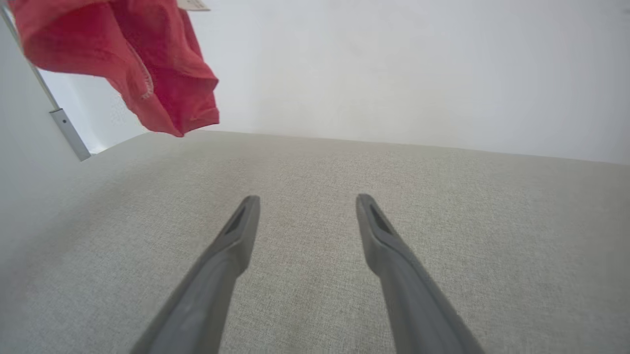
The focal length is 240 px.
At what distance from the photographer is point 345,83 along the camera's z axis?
1.803 ft

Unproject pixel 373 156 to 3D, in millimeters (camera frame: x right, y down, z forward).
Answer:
(90, -61, 373)

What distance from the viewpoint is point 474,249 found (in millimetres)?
213

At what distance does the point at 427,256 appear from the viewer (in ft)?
0.692

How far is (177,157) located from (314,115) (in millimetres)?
340

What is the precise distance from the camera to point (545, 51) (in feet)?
1.317

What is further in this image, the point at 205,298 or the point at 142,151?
the point at 142,151

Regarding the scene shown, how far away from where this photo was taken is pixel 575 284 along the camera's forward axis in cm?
17.8

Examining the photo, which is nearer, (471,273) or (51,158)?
(471,273)

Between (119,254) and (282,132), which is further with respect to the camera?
(282,132)

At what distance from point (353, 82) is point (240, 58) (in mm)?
297

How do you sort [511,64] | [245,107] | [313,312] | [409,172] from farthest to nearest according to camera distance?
[245,107]
[511,64]
[409,172]
[313,312]

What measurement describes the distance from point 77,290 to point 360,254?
279 mm

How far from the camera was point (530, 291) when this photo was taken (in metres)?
0.178

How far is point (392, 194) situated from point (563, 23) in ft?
1.462

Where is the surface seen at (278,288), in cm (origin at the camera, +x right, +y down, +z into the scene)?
(-3.1, 7.9, 20.3)

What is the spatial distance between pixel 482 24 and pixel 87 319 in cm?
68.7

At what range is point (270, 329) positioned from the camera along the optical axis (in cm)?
18.0

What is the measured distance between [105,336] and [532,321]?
332mm

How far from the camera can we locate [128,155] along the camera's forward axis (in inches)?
17.83

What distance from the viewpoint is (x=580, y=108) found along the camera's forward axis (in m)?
0.424

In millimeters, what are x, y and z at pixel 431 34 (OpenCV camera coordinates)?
(221, -307, 447)

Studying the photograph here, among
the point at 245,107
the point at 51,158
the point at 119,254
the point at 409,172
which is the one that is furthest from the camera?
the point at 51,158
